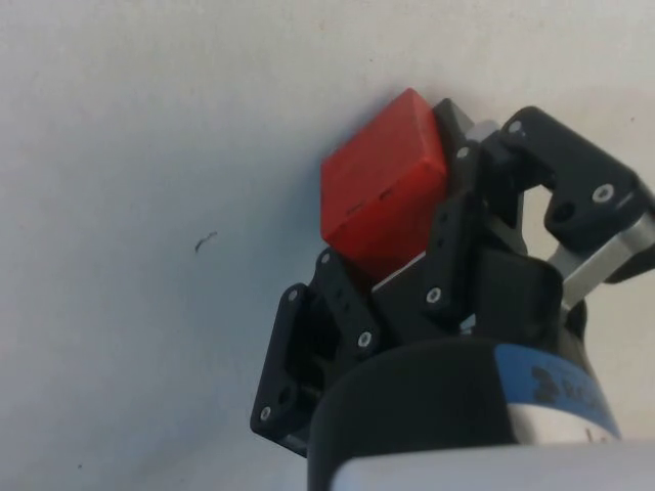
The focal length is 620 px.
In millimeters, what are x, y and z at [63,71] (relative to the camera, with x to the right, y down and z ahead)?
(-104, -73, 247)

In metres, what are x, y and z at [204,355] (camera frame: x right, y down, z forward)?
(-0.071, 0.056, 0.352)

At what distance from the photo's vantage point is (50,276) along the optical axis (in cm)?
31.4

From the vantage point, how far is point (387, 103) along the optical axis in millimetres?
256

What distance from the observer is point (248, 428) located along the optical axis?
1.295ft

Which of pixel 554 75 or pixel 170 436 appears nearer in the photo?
pixel 554 75

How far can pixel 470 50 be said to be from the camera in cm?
24.3

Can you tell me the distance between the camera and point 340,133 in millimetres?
265

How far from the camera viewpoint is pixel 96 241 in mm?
301

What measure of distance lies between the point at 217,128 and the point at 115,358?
161mm

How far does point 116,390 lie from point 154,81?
7.88 inches

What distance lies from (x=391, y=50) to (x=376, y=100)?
0.021 m

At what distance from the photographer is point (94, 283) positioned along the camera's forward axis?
31.8cm

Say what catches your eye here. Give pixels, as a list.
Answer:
- red cube (381,195)

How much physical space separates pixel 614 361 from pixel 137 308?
26.7cm

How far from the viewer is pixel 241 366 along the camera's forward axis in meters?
0.359

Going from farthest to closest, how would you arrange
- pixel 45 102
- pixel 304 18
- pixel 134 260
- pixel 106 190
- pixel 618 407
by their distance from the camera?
pixel 618 407 > pixel 134 260 > pixel 106 190 > pixel 45 102 > pixel 304 18
